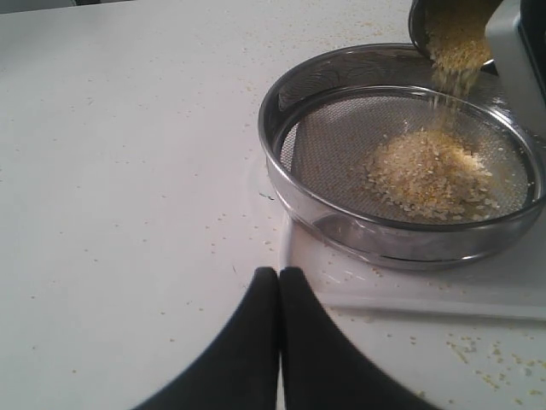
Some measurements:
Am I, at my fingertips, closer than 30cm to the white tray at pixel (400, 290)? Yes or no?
yes
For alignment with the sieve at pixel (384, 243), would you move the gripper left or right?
Right, judging by the image.
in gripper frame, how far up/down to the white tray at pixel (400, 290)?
The gripper should go 7.9cm down.
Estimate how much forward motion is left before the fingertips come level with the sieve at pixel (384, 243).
I'd say 11.5cm.
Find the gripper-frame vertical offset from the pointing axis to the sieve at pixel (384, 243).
The gripper should go 4.5cm down.
